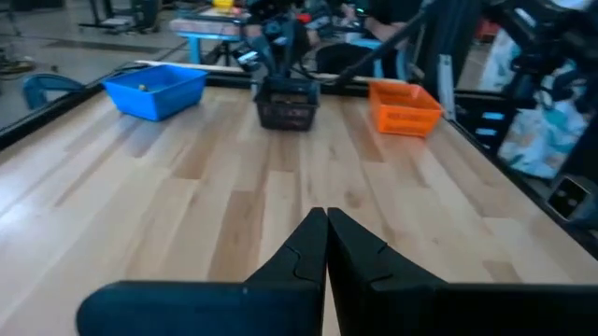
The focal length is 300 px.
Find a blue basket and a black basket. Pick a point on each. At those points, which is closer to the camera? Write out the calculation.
Blue basket: pixel (154, 99), depth: about 49.2 cm
Black basket: pixel (295, 92), depth: about 63.4 cm
Comparison: 49.2 < 63.4
Answer: blue basket
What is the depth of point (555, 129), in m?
1.867
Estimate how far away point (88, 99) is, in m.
0.583
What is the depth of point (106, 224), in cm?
31.2
